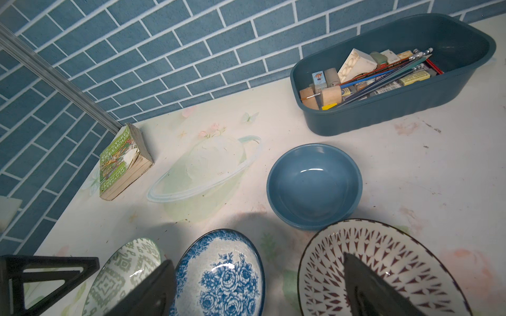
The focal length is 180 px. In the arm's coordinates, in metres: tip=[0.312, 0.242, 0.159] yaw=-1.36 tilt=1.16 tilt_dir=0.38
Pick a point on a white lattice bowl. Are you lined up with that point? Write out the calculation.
White lattice bowl: at (385, 248)
Where the gripper would land, going straight down: (301, 290)
Gap right in the picture ~ 0.091 m
Gap up in the picture ~ 0.027 m
Picture right, in the arm's axes = (cos(yaw), sin(yaw)) = (cos(-1.36), sin(-1.36)) = (0.209, -0.978)
Picture up, in the arm's axes = (-sin(yaw), cos(yaw)) = (0.978, 0.209)
Move = gap right * picture right + gap up * picture up = 0.091 * (0.209, -0.978) + 0.027 * (0.978, 0.209) = (0.045, -0.083) m
Goal = tip + move = (0.312, 0.242) + (0.045, -0.083) = (0.357, 0.159) m
Length of the move = sqrt(0.045**2 + (-0.083)**2) = 0.094 m
Lined up (within 0.02 m)? 0.094 >= 0.02, so no
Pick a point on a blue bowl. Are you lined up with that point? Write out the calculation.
Blue bowl: at (315, 177)
Where the gripper would land, going straight down: (301, 290)
Gap right in the picture ~ 0.043 m
Gap up in the picture ~ 0.132 m
Picture right, in the arm's axes = (cos(yaw), sin(yaw)) = (cos(-1.36), sin(-1.36)) = (0.209, -0.978)
Picture up, in the arm's axes = (-sin(yaw), cos(yaw)) = (0.978, 0.209)
Move = gap right * picture right + gap up * picture up = 0.043 * (0.209, -0.978) + 0.132 * (0.978, 0.209) = (0.138, -0.014) m
Goal = tip + move = (0.312, 0.242) + (0.138, -0.014) = (0.450, 0.228) m
Length of the move = sqrt(0.138**2 + (-0.014)**2) = 0.139 m
Lined up (within 0.02 m)? 0.139 >= 0.02, so no
